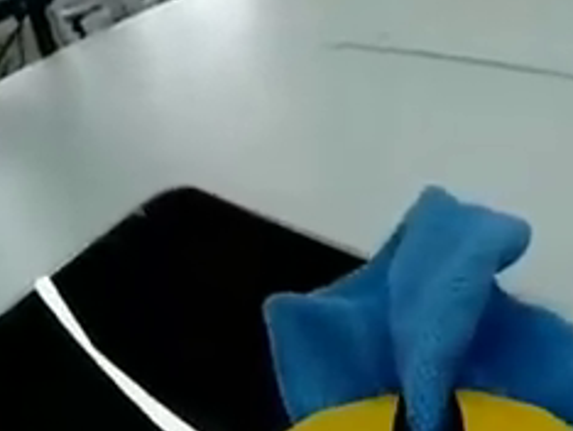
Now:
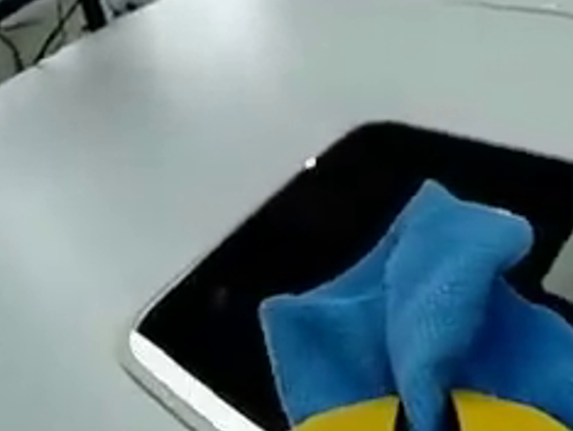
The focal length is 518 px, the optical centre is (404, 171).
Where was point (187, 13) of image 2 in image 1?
[117, 49]
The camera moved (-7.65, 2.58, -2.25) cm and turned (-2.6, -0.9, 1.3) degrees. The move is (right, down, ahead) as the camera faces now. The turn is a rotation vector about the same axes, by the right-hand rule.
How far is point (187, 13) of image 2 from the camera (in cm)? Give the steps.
Match in image 1: (117, 49)
Lens distortion: too large to triangulate
Depth: about 54.5 cm
